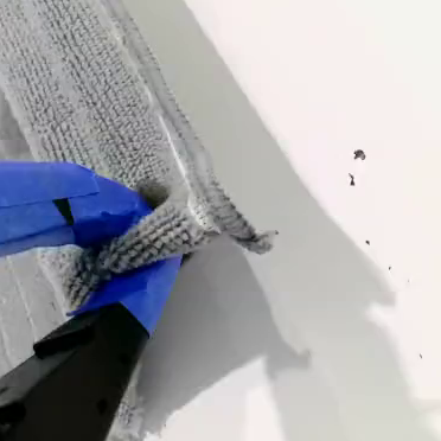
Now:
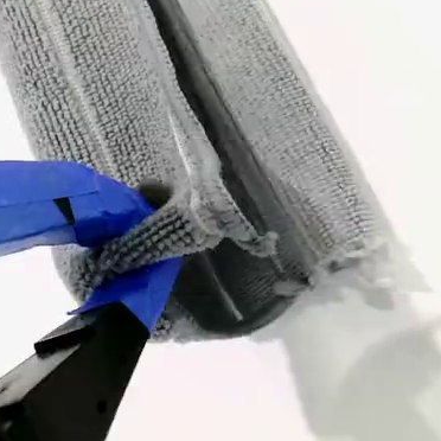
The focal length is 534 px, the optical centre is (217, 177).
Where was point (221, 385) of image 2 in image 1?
out of view
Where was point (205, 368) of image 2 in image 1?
out of view
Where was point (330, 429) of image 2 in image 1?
out of view
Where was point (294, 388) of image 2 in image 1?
out of view
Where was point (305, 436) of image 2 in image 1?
out of view
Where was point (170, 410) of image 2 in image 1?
out of view
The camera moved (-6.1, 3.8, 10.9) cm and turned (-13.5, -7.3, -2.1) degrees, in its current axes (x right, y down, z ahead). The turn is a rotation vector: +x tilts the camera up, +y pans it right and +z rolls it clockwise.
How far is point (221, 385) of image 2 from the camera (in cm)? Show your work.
Same point in image 1: out of view, so can't triangulate
Estimated depth ≈ 19.1 cm
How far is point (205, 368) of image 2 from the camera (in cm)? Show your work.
Same point in image 1: out of view, so can't triangulate
Estimated depth ≈ 19.5 cm
